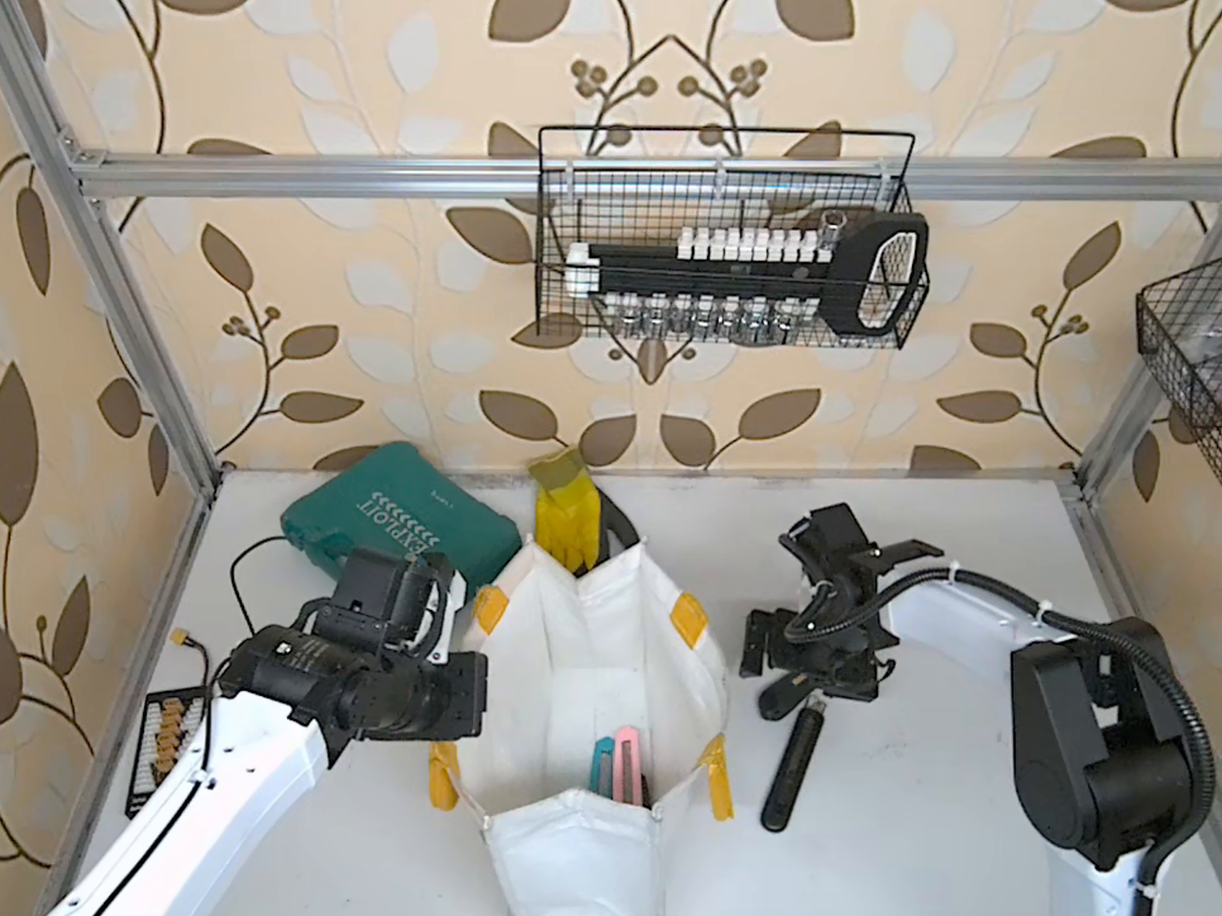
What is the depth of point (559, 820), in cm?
72.1
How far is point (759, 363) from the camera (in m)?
1.129
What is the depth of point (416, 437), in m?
1.218
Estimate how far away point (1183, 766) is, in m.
0.561
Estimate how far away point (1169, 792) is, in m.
0.558
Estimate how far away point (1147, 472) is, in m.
1.164
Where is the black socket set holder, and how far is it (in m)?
(762, 281), 0.860 m
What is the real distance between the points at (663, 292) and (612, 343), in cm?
24.4
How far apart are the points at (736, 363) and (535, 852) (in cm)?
65.2
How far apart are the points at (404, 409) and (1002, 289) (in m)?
0.723
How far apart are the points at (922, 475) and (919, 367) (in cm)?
18.6
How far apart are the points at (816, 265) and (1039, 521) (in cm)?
55.1
